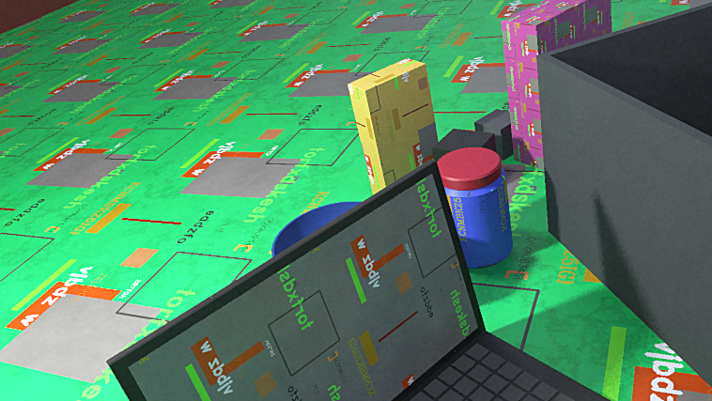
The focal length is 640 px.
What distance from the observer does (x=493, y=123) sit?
91.8 centimetres

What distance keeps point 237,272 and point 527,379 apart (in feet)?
1.324

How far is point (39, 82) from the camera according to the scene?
1.823 m

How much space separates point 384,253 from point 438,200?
0.071m

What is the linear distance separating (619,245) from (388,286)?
0.233 metres

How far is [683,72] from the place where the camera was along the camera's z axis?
2.280 feet

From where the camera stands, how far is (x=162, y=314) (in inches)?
30.83

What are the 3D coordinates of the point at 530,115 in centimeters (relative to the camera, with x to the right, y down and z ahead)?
(23.1, -11.4, 84.9)

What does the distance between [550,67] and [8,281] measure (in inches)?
30.88

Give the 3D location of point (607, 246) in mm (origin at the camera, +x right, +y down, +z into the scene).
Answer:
(249, 46, 631)

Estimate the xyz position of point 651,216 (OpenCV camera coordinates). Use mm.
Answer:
(250, 14, 539)

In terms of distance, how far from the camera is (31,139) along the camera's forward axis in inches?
56.07

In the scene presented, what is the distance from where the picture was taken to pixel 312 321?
50.8 centimetres

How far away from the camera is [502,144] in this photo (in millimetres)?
909

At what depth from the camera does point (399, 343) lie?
0.565 m

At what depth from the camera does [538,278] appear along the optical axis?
0.693 meters

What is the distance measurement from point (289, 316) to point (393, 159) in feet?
1.283
